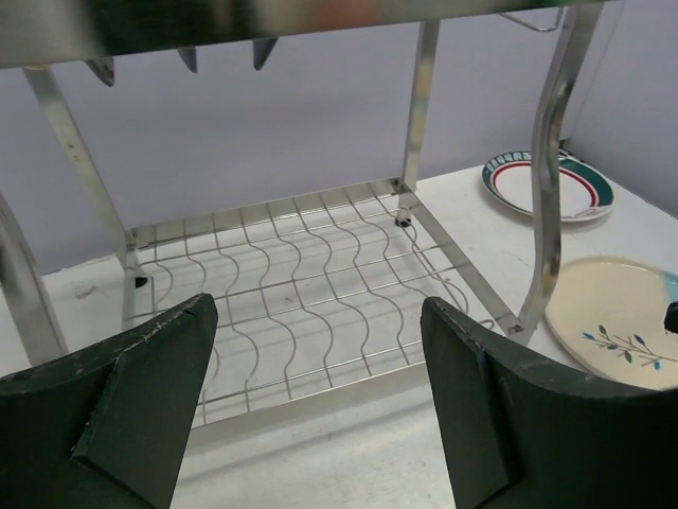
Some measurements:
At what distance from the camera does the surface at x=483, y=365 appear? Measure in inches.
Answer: About 3.4 inches.
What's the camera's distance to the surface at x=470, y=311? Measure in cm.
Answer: Somewhere near 49.7 centimeters.
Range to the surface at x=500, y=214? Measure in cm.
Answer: Close to 63.7 centimeters.
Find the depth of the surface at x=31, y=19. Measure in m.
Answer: That's 0.149 meters.
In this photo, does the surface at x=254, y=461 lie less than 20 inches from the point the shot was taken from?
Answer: Yes
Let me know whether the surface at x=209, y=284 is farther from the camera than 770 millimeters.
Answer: No
